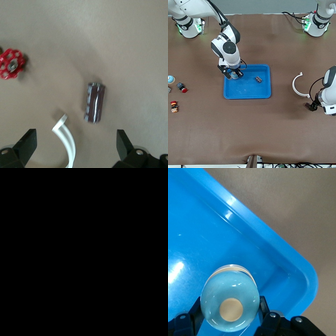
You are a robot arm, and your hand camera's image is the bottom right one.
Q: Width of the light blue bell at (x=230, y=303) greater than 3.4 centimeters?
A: yep
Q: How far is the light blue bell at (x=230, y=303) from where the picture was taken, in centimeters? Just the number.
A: 11.6
